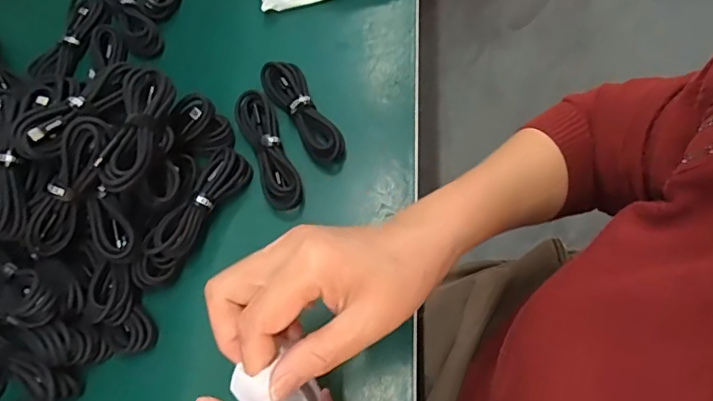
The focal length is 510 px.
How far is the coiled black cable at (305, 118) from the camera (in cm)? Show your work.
Edges: (269, 62), (339, 167)
Actual size ≈ 11.5 cm
Apparent size = √((339 - 269)² + (167 - 62)²) = 126 px
Distance = focal length × actual size / apparent size = 510 × 11.5 / 126 = 46.5 cm
